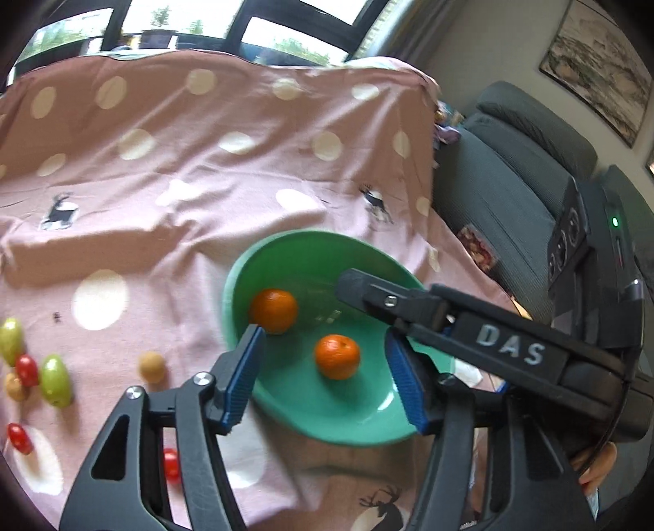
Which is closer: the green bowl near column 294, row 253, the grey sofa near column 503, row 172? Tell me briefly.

It's the green bowl.

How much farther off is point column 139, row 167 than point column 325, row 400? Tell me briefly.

Point column 139, row 167 is 8.7 centimeters farther back.

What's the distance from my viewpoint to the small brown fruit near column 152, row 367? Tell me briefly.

Around 14.9 centimeters.

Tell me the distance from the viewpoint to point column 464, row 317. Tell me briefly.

Approximately 6.7 centimeters.

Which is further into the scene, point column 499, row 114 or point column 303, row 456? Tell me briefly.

Point column 499, row 114 is the more distant one.

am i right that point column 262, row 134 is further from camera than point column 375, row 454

Yes.

